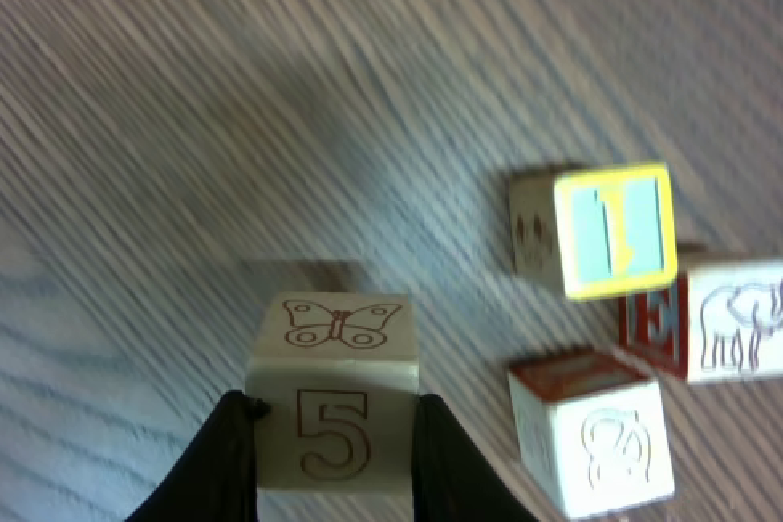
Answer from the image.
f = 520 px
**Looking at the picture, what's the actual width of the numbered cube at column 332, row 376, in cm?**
~2.8 cm.

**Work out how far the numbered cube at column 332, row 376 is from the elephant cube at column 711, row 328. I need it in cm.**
~10.1 cm.

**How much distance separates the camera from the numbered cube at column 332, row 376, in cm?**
~8.6 cm.

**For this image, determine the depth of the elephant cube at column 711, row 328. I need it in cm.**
~12.8 cm.

